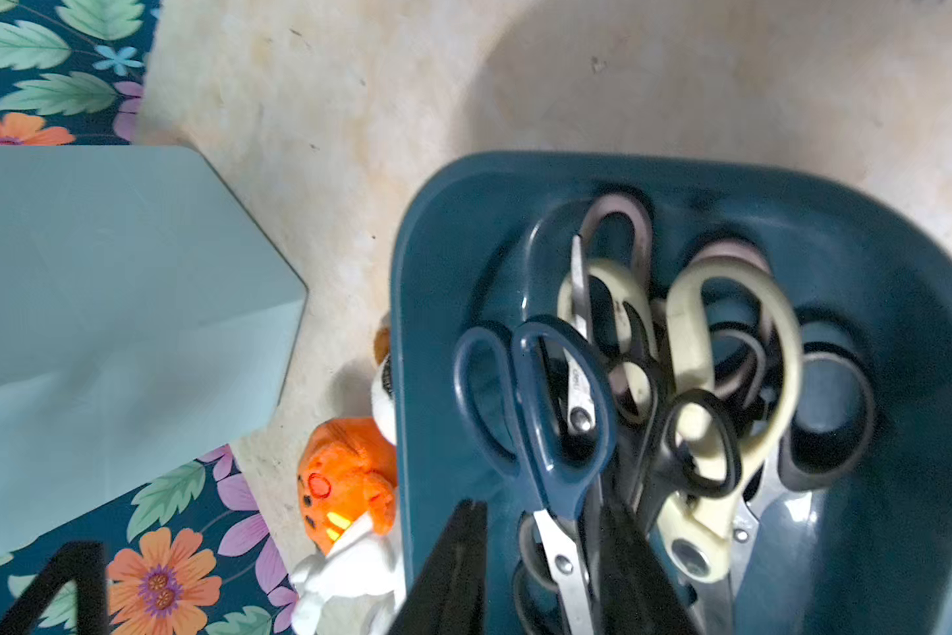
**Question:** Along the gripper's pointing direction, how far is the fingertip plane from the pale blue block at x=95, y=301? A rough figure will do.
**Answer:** Around 0.13m forward.

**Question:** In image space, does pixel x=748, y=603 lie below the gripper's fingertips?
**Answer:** Yes.

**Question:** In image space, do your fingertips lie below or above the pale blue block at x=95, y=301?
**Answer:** The fingertips appear below the pale blue block at x=95, y=301 in the photo.

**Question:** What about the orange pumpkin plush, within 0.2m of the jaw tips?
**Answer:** Yes

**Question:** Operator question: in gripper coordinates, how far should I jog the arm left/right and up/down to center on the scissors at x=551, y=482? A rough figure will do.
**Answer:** Shift 0.01m right and 0.04m down.

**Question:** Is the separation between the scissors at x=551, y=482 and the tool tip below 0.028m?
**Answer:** No

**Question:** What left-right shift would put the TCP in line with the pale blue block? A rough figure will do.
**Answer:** Approximately 0.22m left.

